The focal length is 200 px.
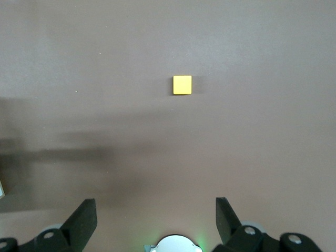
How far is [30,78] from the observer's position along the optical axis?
24.00 inches

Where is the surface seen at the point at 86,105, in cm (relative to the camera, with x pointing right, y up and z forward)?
(-24.8, 6.3, 62.4)

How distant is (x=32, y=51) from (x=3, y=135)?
290mm

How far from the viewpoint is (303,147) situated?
2.071 ft

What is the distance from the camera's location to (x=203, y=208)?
693 millimetres

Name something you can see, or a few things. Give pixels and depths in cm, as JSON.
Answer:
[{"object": "block", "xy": [182, 85], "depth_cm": 55.7}]

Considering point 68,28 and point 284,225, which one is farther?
point 284,225

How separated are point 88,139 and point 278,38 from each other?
2.095ft

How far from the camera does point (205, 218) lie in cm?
70.2

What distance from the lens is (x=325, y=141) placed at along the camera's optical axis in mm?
623

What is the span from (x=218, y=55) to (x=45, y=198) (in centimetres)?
74.1

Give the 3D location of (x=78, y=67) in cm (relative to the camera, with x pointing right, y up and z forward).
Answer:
(-26.5, 17.2, 59.8)

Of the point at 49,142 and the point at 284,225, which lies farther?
the point at 284,225

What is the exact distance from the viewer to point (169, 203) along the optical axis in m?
0.694

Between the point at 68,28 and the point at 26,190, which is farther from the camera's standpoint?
the point at 26,190

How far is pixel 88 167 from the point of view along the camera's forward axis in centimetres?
67.2

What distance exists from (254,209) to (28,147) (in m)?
0.783

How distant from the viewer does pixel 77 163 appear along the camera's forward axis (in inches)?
26.40
